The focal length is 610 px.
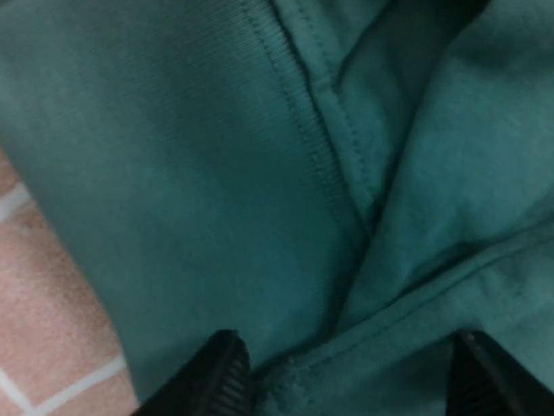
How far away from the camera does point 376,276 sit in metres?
0.11

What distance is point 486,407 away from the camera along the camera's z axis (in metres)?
0.09

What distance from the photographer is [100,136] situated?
114 millimetres

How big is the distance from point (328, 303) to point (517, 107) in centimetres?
5.2

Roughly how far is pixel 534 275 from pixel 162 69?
76 millimetres

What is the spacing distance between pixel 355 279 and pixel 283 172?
25mm

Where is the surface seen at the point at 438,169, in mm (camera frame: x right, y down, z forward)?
(28, -7, 105)

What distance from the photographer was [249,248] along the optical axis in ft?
0.39

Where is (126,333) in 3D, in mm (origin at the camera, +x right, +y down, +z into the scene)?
(-30, 25, 126)

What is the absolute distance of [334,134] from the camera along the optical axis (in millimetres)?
111

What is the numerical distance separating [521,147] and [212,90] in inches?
2.19

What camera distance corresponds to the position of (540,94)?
0.10m

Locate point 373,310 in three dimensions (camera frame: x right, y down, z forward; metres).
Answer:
(0.018, 0.020, 0.115)

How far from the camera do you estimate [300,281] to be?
0.395ft

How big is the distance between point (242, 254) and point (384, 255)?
0.03 metres

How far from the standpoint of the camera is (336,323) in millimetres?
121

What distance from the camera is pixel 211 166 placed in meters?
0.12

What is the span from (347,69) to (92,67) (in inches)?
1.76
